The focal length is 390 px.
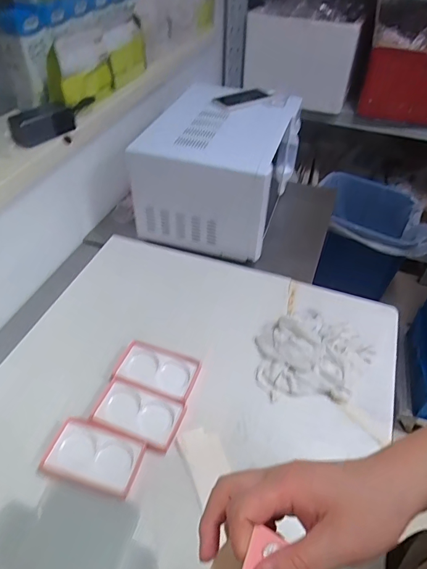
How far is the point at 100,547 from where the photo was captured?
54.1 cm

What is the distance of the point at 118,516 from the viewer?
56.7 centimetres

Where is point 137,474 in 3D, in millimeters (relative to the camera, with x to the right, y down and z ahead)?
(-116, 292, 605)

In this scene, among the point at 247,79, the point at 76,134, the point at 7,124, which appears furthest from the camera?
the point at 247,79

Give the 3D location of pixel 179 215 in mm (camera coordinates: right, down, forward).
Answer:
(-79, -162, 919)

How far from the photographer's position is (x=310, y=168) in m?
1.897

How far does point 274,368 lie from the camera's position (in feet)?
2.412

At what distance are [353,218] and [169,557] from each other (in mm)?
1274

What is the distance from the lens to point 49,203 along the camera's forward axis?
0.894m

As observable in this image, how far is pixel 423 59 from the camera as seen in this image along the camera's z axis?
3.890ft

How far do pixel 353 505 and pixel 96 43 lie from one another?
1.005 m

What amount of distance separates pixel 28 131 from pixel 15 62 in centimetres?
18.2

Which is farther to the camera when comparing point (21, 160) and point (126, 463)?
point (21, 160)

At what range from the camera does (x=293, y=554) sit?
0.253 meters

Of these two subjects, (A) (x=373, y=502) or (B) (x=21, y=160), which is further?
(B) (x=21, y=160)

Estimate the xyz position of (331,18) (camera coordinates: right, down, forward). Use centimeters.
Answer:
(34.9, -78.7, 116.4)

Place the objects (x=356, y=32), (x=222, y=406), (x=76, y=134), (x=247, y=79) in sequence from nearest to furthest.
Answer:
(x=222, y=406) < (x=76, y=134) < (x=356, y=32) < (x=247, y=79)

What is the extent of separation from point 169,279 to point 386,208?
106.3 centimetres

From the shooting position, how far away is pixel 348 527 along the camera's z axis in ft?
0.854

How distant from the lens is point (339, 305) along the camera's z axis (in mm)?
864

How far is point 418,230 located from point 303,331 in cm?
98.3

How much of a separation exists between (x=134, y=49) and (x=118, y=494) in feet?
3.306
